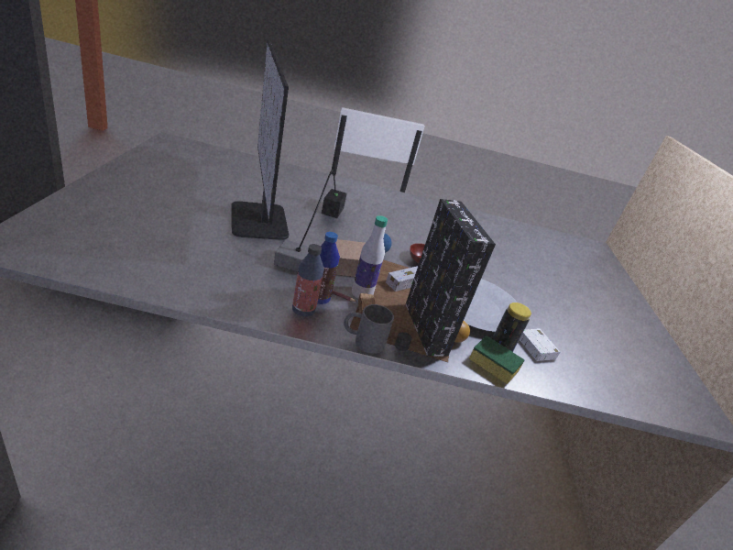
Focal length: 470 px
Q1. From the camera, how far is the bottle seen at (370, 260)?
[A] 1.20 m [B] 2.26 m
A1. A

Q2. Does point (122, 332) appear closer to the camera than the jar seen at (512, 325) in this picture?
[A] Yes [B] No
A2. B

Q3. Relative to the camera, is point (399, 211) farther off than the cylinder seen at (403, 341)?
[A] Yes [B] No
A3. A

